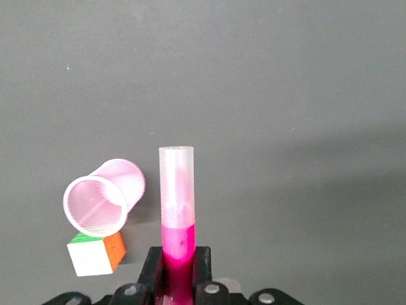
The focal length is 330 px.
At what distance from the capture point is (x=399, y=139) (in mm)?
454

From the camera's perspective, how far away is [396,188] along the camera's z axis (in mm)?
473

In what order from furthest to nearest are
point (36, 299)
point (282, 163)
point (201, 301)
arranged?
point (36, 299), point (282, 163), point (201, 301)

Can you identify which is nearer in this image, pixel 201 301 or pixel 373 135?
pixel 201 301

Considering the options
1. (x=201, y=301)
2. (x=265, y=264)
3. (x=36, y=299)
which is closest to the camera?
(x=201, y=301)

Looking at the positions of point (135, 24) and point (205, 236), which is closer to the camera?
point (135, 24)

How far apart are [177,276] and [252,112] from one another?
35.5 cm

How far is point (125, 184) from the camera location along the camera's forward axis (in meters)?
0.468

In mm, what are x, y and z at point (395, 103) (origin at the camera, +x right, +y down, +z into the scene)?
(261, -66, 443)

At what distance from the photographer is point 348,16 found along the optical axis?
16.63 inches

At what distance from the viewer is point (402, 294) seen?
0.515 meters

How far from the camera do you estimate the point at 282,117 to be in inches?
18.40

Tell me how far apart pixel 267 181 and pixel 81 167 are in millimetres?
297

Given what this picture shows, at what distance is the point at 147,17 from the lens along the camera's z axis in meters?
0.455

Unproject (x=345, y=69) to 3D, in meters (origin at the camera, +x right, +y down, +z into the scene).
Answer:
(0.192, -0.111, 0.440)

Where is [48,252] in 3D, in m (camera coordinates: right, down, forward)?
(-0.279, 0.180, 0.584)

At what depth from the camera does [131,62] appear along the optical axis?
47.4 cm

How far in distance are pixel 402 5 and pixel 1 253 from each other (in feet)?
2.468

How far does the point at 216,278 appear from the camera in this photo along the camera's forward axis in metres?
0.550

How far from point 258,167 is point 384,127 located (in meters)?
0.182

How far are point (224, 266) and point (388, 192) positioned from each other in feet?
0.915

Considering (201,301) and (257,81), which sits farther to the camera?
(257,81)

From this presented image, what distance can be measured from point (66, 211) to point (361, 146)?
1.376ft
